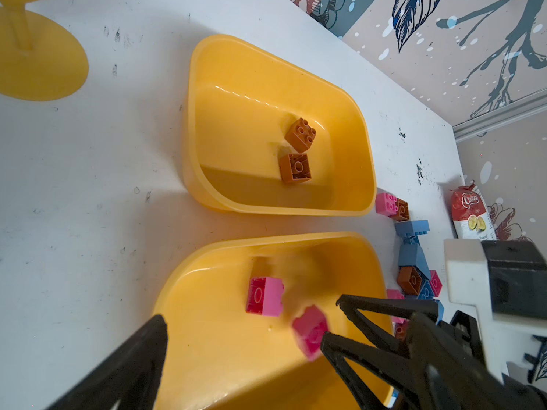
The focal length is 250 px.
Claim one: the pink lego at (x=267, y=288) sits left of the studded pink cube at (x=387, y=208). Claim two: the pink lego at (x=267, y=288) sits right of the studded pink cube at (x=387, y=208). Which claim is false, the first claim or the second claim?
The second claim.

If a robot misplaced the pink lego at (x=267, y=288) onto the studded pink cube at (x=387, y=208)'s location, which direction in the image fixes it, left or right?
Left.

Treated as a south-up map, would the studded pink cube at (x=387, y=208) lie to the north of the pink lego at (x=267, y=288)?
No.

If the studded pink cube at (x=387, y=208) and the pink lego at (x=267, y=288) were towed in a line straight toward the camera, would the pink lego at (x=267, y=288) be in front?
Yes.

